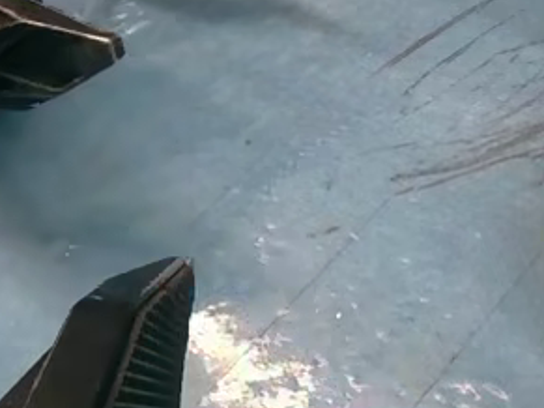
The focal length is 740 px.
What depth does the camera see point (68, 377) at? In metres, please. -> Around 0.073 metres
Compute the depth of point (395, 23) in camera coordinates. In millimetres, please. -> Around 218 millimetres
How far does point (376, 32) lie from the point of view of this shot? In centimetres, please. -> Around 21.8 centimetres
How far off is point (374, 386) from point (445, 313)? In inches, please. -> Around 0.9 inches
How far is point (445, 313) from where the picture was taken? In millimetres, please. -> Around 161 millimetres
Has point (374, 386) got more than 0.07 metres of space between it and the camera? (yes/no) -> Yes
